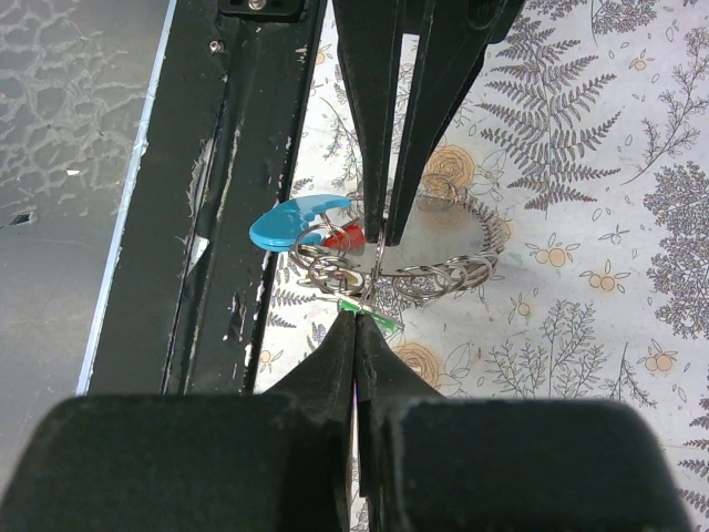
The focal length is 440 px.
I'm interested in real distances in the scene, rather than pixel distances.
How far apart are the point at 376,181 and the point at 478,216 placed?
18.7cm

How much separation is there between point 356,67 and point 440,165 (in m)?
0.210

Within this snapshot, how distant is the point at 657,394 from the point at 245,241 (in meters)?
0.299

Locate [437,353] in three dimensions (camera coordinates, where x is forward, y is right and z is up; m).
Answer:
(0.296, 0.054, -0.056)

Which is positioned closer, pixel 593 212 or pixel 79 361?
pixel 593 212

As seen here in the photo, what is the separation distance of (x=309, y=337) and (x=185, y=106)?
209mm

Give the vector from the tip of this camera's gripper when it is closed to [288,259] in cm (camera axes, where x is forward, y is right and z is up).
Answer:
(16.9, -5.0, 2.7)

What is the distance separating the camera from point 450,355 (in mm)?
295

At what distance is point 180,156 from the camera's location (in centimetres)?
33.8

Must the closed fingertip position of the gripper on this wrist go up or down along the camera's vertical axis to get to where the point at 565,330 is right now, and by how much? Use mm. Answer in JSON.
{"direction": "down", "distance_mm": 21}

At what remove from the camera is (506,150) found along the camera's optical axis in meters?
0.312

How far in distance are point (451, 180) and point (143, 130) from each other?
0.247 metres

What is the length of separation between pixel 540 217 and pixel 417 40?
0.165m

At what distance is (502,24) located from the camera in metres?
0.149

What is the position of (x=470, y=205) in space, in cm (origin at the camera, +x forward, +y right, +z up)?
(30.9, 8.0, 4.7)

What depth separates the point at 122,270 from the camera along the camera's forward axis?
0.329 meters

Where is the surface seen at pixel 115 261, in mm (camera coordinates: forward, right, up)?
(332, -187, 8)

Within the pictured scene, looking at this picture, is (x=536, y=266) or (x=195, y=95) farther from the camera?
(x=195, y=95)

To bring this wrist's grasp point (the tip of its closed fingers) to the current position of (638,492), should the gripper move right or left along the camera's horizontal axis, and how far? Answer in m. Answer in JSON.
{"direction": "right", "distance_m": 0.020}

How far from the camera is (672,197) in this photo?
0.293m

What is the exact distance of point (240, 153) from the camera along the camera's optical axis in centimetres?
33.6

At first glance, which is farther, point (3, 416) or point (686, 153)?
point (3, 416)

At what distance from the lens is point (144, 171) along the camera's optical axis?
340 millimetres

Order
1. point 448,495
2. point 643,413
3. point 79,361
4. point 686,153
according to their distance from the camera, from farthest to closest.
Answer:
1. point 79,361
2. point 686,153
3. point 643,413
4. point 448,495

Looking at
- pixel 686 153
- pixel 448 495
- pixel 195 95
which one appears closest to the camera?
pixel 448 495

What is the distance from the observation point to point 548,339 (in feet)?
0.946

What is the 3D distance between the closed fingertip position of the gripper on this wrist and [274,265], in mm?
183
